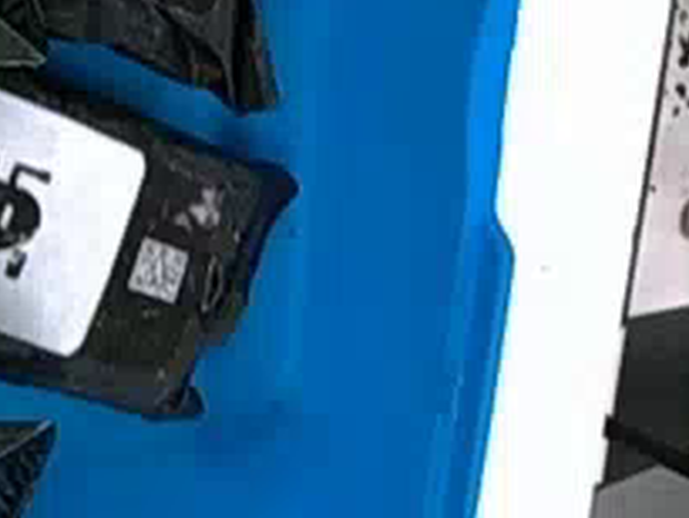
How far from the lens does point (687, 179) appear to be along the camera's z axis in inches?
70.46

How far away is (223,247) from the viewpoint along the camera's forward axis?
20.5 centimetres

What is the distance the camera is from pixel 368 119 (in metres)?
0.23

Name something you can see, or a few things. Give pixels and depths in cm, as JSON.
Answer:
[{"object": "black packet", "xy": [176, 227], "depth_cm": 19.6}]

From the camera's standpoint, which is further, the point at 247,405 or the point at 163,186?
the point at 247,405

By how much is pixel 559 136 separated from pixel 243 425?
18.6 centimetres

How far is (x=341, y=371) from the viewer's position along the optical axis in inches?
9.87

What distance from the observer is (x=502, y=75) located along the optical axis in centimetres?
20.5

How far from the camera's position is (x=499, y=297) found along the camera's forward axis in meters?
0.22

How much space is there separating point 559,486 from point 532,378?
74mm

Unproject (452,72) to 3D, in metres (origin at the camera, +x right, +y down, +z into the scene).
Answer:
(0.031, -0.054, 0.208)

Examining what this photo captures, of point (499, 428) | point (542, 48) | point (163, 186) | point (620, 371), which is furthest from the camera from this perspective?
point (620, 371)

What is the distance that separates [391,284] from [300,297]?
1.66 inches

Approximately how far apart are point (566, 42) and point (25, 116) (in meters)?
0.23

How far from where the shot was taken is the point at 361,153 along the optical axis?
235 mm

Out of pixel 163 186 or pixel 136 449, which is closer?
pixel 163 186

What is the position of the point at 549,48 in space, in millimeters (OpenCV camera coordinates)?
(87, -90, 310)

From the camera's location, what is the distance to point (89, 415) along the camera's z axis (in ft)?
0.80
